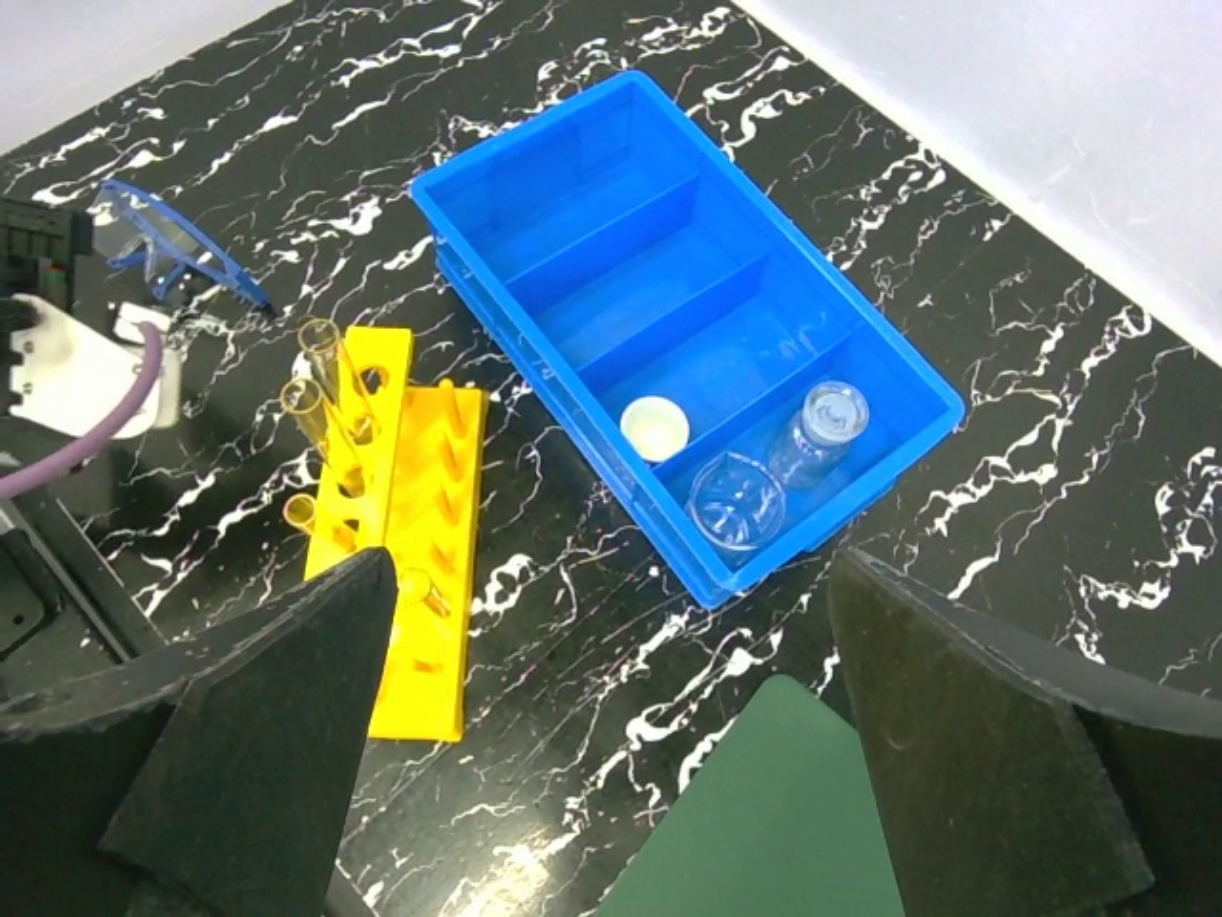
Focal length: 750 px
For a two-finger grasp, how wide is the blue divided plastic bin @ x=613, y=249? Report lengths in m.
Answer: 0.205 m
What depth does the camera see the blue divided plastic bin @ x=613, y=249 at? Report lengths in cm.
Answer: 55.3 cm
